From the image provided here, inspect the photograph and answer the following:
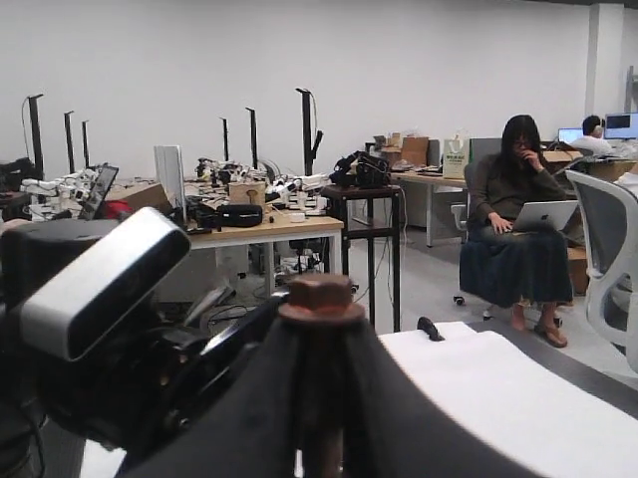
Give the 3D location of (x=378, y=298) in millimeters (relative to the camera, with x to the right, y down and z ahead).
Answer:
(390, 541, 3254)

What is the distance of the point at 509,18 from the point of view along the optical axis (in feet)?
19.120

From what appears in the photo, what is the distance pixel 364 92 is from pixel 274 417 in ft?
18.027

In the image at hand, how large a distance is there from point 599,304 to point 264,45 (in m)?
3.979

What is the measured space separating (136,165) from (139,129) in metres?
0.335

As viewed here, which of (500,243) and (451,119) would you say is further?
(451,119)

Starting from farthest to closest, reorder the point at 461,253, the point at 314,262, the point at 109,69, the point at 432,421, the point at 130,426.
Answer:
the point at 109,69, the point at 314,262, the point at 461,253, the point at 130,426, the point at 432,421

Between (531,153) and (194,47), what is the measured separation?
10.443 feet

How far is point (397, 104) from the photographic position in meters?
5.499

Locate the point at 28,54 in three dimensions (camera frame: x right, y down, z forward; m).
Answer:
(-2.491, -1.394, 4.203)

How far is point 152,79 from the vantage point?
453.4 cm

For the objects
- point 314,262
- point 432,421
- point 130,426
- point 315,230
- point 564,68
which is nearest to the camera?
point 432,421

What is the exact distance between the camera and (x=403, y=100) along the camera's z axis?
5.518 m

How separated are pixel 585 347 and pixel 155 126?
3887mm

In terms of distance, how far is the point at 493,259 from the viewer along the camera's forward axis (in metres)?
2.892

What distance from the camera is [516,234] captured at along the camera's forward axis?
110.33 inches

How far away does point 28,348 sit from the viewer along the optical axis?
0.212m

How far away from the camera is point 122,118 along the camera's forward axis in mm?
4500

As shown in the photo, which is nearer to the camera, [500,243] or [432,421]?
[432,421]

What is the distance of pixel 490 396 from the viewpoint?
63.5 cm

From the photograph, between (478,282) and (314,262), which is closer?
(478,282)

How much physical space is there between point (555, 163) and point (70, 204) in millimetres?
3229

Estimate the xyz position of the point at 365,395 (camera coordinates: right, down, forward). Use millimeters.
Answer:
(8, 30, 83)
